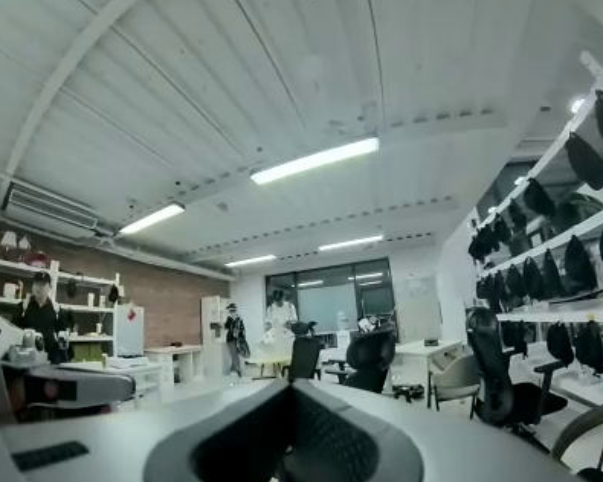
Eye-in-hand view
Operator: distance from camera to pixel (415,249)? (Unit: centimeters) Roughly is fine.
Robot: 439 cm
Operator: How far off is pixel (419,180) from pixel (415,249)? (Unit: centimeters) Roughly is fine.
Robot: 183 cm
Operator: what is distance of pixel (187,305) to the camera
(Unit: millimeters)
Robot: 4798 mm
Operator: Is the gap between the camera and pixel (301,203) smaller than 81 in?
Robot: nope
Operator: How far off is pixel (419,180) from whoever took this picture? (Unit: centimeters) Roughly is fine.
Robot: 302 cm
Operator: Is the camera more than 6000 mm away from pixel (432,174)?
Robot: nope
